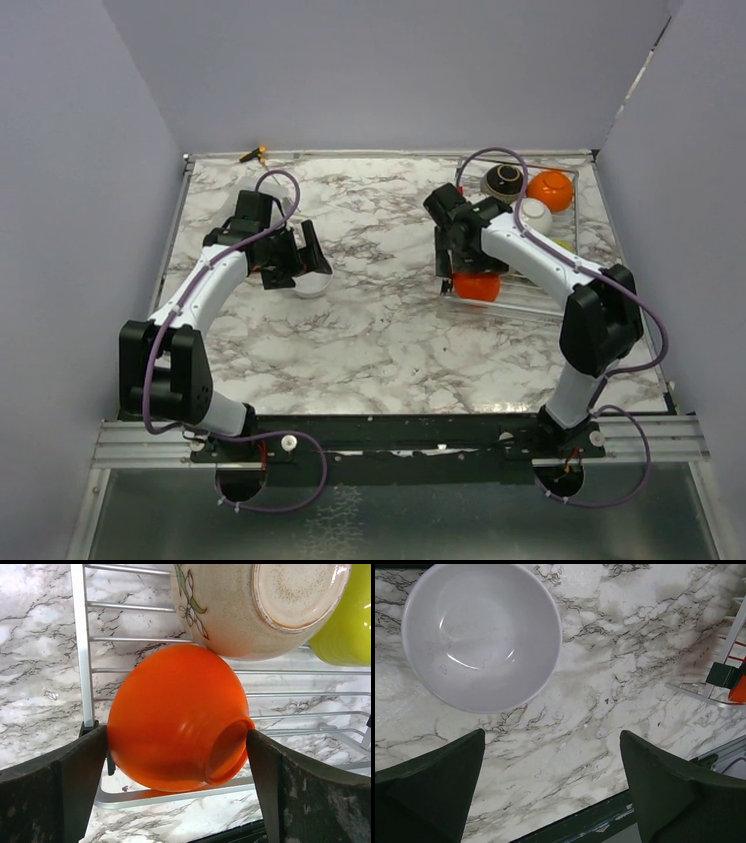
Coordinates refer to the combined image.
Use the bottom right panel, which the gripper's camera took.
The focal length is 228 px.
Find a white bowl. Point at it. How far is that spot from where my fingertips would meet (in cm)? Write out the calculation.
Where the fingertips would meet: pixel (552, 735), depth ≈ 14.9 cm
White bowl: pixel (482, 634), depth ≈ 20.0 cm
Ahead = object depth − fingertip depth = 20.0 − 14.9 = 5.1 cm
Right of the fingertips ≈ -6.4 cm
Down from the fingertips ≈ -8.3 cm
Straight-line distance = √(ahead² + right² + down²) = √(5.1² + (-6.4)² + (-8.3)²) = 11.7 cm
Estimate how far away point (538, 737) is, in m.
0.286
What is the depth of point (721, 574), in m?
0.332
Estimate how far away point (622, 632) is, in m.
0.284
